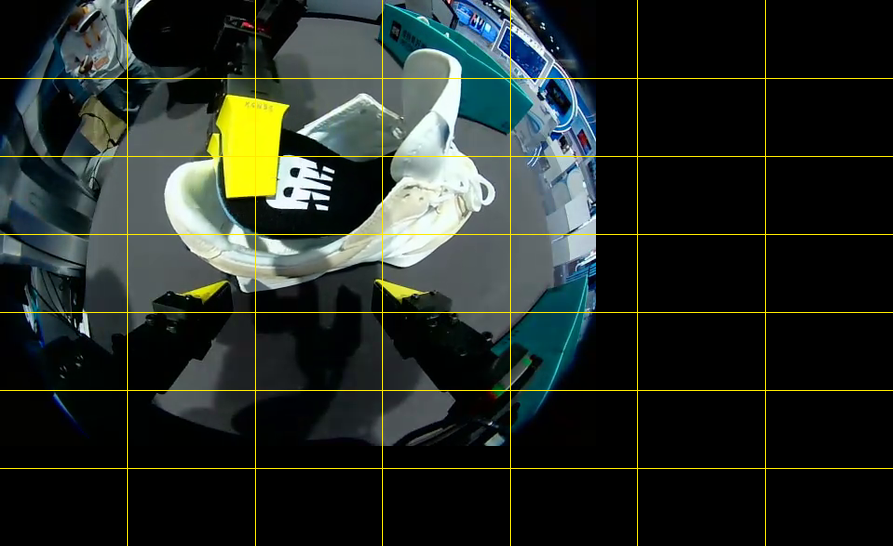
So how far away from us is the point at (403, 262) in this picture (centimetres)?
16.3
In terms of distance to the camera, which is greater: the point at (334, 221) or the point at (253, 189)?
point at (334, 221)
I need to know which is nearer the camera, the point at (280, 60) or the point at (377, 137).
point at (377, 137)
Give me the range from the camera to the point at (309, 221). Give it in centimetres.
9.1
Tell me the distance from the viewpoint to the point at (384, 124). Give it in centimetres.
10.3
